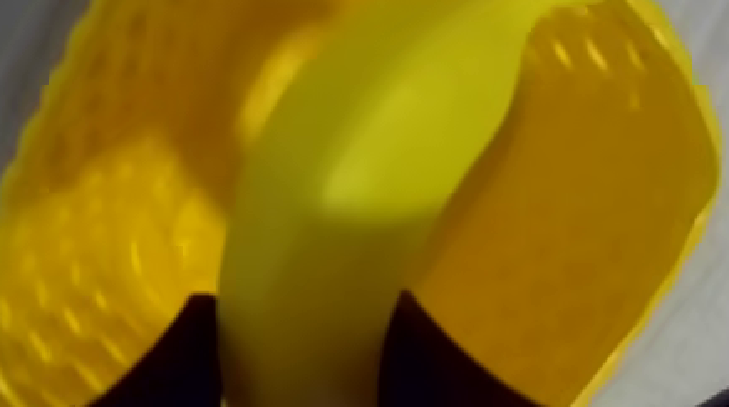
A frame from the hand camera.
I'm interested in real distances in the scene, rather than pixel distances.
Judging from the image, how far is the point at (47, 9) from the point at (550, 72)? Tell me briefly. About 20.1cm apart.
Please report the distance between the lens and the point at (641, 228). Tell me briefly. Looks like 20.0cm.
Which sits further from the lens, the point at (27, 389) or the point at (540, 298)? Answer in a sentence. The more distant is the point at (540, 298).
Measure how far the point at (27, 389) and the point at (200, 164) are from each other. Tell me briefly. Around 10.4cm.
